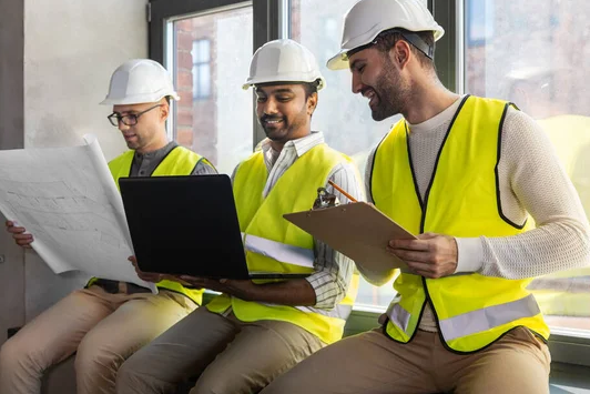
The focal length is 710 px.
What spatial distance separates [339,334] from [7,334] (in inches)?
67.6

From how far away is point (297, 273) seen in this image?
7.08 feet

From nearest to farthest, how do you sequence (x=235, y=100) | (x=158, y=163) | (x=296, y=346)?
(x=296, y=346) → (x=158, y=163) → (x=235, y=100)

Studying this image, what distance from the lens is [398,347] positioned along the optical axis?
6.06 ft

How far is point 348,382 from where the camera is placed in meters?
1.80

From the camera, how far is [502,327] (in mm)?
1716

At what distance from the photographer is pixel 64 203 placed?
90.1 inches

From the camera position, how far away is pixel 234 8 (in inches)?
129

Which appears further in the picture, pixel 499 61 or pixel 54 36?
pixel 54 36

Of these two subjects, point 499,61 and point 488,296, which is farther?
point 499,61

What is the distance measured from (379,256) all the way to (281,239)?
569mm

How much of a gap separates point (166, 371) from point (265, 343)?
13.4 inches

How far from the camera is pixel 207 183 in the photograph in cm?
185

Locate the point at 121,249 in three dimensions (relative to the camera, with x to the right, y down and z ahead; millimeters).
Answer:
(-563, 169, 2327)

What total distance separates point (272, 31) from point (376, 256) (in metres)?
1.61

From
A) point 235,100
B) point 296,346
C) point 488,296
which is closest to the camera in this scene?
point 488,296

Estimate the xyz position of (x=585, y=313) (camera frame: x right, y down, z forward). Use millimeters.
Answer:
(933, 375, 2286)

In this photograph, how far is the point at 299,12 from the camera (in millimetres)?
3052

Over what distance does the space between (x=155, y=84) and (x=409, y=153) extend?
130 centimetres

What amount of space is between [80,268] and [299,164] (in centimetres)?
97

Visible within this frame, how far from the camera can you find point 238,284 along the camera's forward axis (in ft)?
6.91

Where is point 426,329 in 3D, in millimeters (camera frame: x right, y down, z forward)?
(336, 337, 1821)

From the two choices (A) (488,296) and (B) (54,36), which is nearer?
(A) (488,296)
